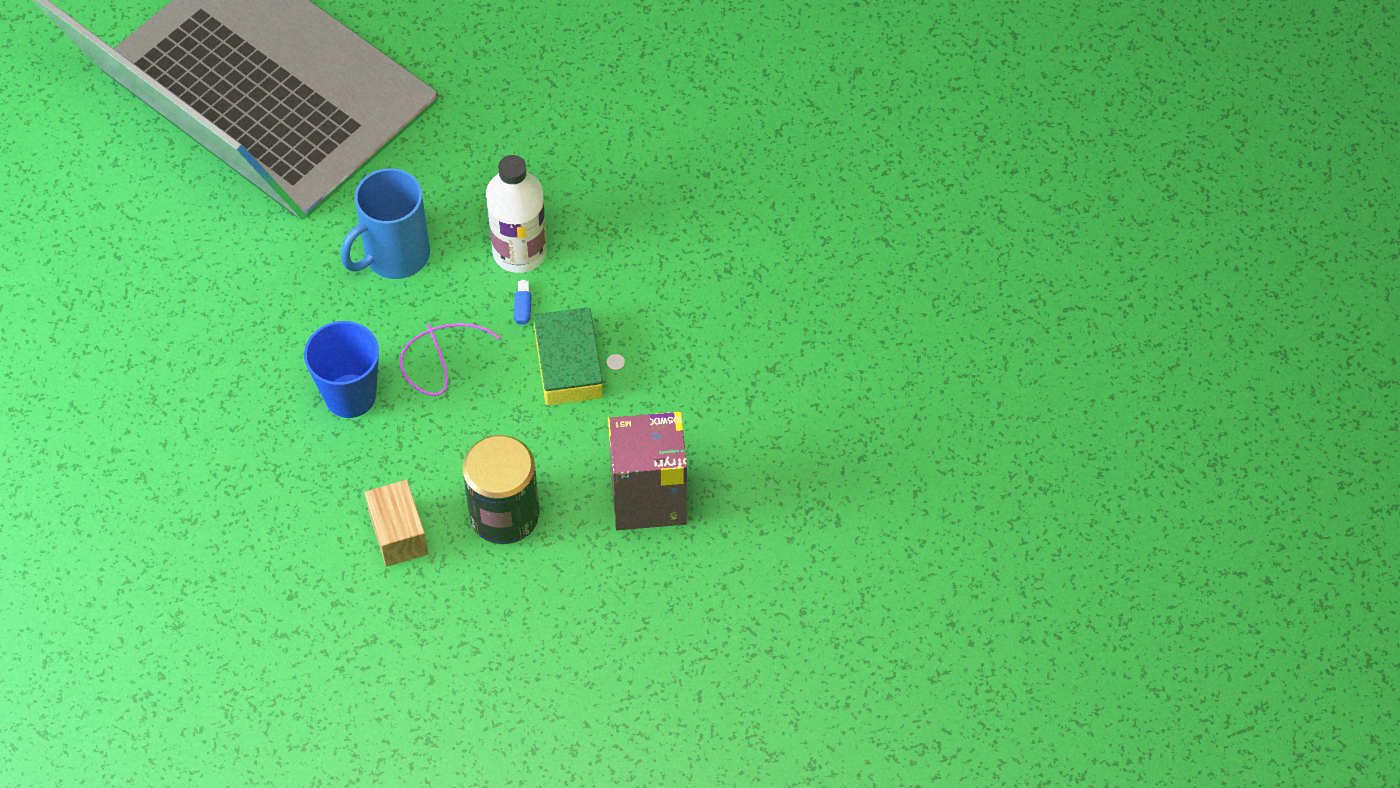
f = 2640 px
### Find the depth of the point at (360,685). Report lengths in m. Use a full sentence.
The camera sees the point at (360,685) at a depth of 2.69 meters.

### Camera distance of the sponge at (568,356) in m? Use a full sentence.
The distance between the camera and the sponge at (568,356) comes out to 2.85 meters.

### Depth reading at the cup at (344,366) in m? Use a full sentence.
The estimated depth of the cup at (344,366) from the camera is 2.86 meters.

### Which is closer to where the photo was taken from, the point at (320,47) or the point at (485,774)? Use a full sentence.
Of the two, the point at (320,47) and the point at (485,774), the one nearest the camera is the point at (485,774).

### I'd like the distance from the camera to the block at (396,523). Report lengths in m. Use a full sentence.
Seen from the camera, the block at (396,523) lies at a depth of 2.73 meters.

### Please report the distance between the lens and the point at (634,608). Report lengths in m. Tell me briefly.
The point at (634,608) sits 2.73 meters from the camera.

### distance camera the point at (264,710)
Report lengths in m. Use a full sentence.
The point at (264,710) appears at a camera distance of 2.67 meters.

